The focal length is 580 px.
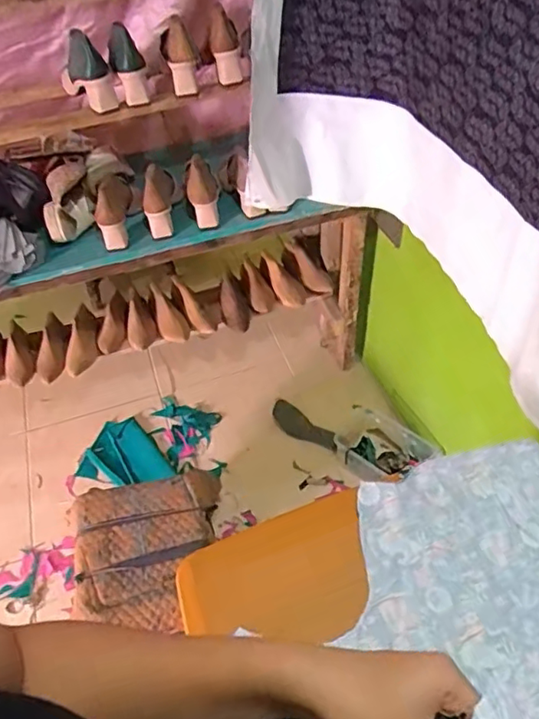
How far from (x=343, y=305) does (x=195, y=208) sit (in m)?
0.579

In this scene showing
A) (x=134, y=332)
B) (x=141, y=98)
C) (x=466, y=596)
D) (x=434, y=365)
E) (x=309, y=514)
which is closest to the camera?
(x=466, y=596)

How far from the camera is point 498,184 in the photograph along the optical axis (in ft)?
2.994

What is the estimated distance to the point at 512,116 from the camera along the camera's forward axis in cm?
85.1

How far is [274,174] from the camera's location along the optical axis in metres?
1.299

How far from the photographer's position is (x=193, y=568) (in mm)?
656

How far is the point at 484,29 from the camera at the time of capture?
88.8 cm

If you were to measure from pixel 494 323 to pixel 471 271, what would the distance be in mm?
123

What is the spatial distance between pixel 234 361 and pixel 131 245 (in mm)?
688

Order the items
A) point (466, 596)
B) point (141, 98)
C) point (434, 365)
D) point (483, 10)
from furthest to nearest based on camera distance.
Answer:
1. point (434, 365)
2. point (141, 98)
3. point (483, 10)
4. point (466, 596)

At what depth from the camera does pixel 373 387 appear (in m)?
1.837

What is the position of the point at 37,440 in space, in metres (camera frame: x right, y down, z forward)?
(-0.689, 0.239, 1.690)

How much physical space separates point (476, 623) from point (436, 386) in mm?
1267

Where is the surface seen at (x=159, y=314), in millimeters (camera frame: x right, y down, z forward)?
(-309, -125, 1615)

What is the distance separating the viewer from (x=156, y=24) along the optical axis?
4.545 feet

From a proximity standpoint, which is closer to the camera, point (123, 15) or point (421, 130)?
point (421, 130)

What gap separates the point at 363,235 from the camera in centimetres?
148.1

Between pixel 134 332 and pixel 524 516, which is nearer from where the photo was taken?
pixel 524 516

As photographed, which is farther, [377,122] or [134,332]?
[134,332]

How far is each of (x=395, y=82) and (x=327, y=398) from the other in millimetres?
990

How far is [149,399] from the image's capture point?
1.797m

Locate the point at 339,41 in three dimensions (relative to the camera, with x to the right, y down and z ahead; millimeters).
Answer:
(138, -630, 1147)

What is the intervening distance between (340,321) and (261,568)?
42.30 inches
